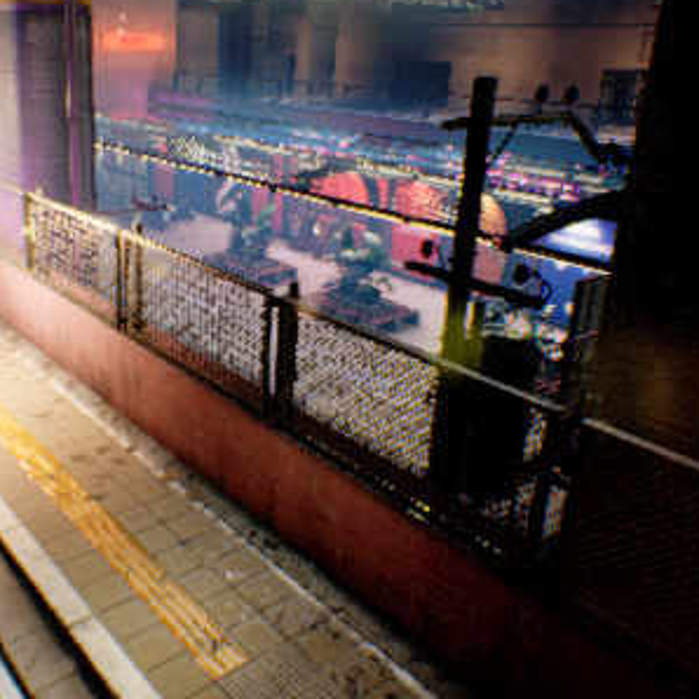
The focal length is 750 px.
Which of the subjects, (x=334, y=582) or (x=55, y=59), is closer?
(x=334, y=582)

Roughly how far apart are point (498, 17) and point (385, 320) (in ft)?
109

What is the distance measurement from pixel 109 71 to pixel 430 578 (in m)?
46.5

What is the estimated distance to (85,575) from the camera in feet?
19.8

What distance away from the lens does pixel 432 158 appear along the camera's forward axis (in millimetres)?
24691

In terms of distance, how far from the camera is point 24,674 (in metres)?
5.31

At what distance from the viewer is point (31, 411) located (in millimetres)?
8401

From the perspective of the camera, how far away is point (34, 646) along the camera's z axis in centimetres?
555

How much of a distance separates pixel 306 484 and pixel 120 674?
6.59 feet

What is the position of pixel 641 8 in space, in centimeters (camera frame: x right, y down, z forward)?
(1682, -2017, 4603)

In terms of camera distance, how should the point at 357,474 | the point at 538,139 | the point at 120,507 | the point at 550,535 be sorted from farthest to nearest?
the point at 538,139
the point at 550,535
the point at 120,507
the point at 357,474

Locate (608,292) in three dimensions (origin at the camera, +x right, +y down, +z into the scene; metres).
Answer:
(1.90, -0.46, 6.06)

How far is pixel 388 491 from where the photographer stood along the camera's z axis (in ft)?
18.4

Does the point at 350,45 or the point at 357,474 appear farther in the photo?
the point at 350,45

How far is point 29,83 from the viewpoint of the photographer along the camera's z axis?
1255cm

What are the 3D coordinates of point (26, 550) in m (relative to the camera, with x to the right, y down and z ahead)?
(-2.76, 1.72, 6.21)

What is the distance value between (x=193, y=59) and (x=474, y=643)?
176 ft

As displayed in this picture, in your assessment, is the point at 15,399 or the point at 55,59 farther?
the point at 55,59

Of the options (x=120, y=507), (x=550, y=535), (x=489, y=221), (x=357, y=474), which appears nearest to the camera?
(x=357, y=474)

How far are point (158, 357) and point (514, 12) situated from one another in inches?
2000

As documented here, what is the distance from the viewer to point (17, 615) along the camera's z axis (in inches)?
228

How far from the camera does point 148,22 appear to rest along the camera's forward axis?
150 feet

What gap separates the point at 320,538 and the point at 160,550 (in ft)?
4.55
